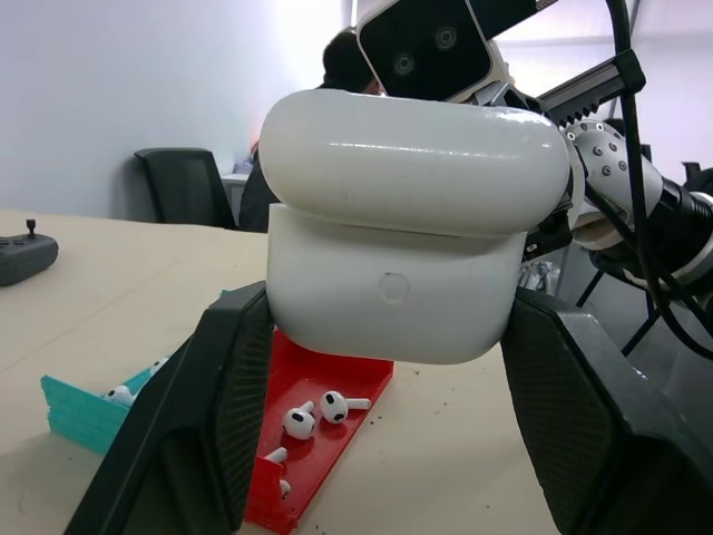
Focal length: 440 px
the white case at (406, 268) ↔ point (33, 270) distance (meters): 0.511
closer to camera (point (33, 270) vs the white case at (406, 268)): white case at (406, 268)
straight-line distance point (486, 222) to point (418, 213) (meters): 0.012
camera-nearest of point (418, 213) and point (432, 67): point (418, 213)
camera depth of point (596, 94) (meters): 0.146
